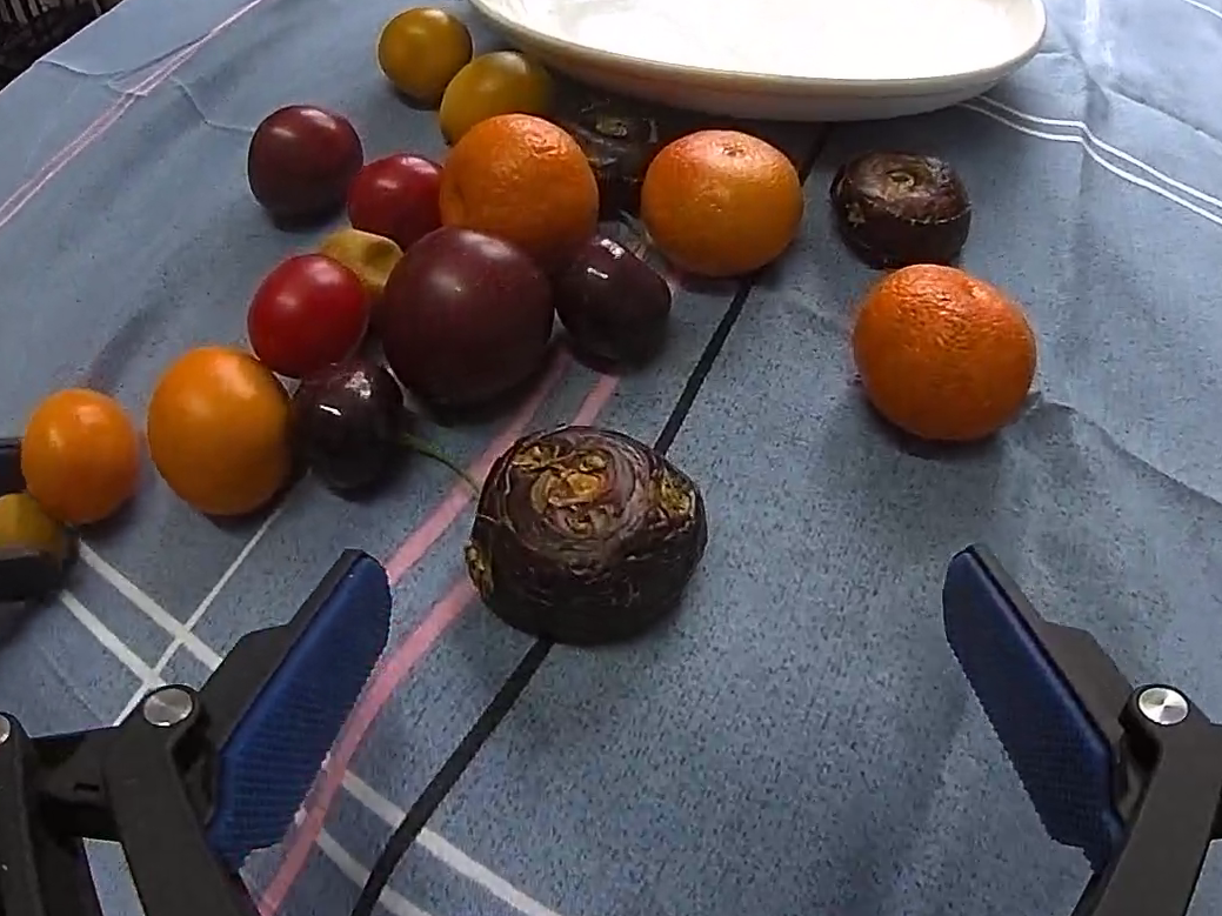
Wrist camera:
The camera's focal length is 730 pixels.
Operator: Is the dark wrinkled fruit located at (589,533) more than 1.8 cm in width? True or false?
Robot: True.
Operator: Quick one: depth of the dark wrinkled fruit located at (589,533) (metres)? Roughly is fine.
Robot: 0.12
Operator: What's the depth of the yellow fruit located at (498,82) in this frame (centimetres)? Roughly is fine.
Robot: 21
